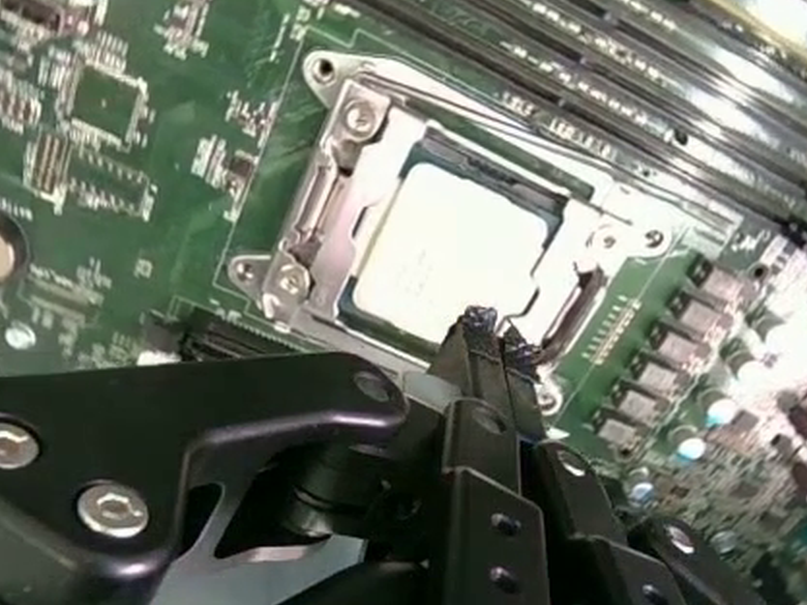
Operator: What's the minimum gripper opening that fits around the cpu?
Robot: I'd estimate 1.7 in.
